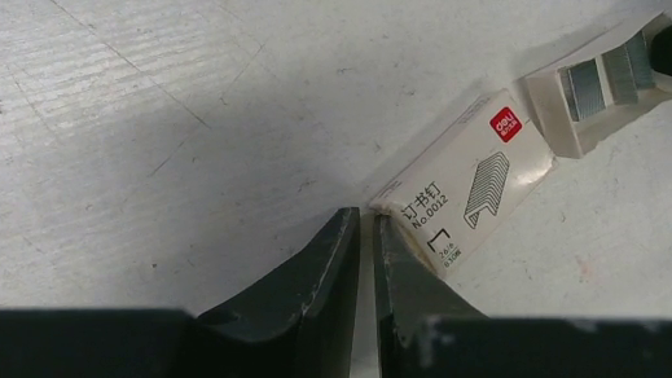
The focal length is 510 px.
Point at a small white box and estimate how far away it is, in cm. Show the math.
Location: (469, 180)
Endpoints: (434, 142), (505, 218)
Size in the image = √((505 - 434)² + (218 - 142)²) = 104 px
True size ≈ 3.1 cm
Depth = focal length · true size / size in the image = 510 · 3.1 / 104 = 15.2 cm
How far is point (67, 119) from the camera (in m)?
0.123
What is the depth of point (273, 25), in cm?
14.0
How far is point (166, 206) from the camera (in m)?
0.133
